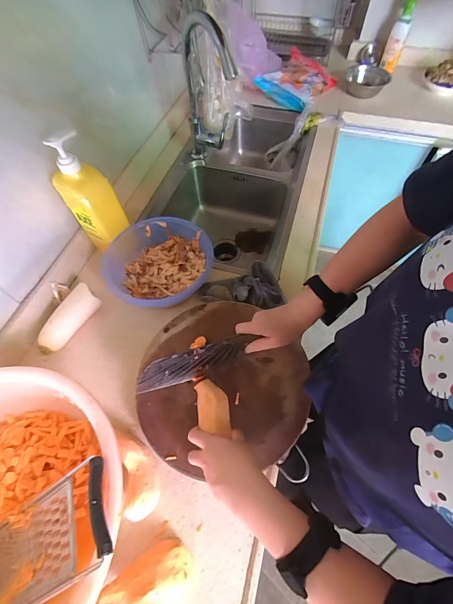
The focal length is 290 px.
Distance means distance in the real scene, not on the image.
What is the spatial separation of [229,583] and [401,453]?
0.365 metres

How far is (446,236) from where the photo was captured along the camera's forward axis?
8.88 inches

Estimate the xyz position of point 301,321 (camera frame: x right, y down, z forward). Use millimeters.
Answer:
(120, 29, 457)

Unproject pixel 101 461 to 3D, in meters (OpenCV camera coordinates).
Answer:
(-0.155, 0.198, 0.374)

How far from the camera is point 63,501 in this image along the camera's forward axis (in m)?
0.387

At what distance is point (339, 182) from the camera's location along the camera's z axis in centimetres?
119.6

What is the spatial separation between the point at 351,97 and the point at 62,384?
1297 millimetres

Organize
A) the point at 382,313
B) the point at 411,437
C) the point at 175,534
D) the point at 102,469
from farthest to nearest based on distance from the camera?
the point at 175,534 → the point at 102,469 → the point at 382,313 → the point at 411,437

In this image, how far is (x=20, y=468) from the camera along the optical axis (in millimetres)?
453

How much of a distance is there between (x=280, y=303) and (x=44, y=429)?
476 millimetres

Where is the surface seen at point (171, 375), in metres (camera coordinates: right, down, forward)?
(-0.088, 0.118, 0.478)

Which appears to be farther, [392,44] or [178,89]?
[392,44]

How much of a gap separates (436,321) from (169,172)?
860 millimetres

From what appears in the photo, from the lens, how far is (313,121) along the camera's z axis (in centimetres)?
96.5

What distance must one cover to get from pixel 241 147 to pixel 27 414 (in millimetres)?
1115

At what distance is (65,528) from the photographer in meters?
0.370

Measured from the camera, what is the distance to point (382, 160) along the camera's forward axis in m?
1.098

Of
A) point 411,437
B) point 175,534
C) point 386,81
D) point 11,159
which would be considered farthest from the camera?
point 386,81

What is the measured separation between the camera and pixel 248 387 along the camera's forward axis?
1.656 ft

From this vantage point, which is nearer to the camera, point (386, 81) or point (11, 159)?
point (11, 159)

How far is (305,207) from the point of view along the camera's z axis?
0.785m

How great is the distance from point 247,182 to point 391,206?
0.637 meters

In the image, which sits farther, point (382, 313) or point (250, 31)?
point (250, 31)
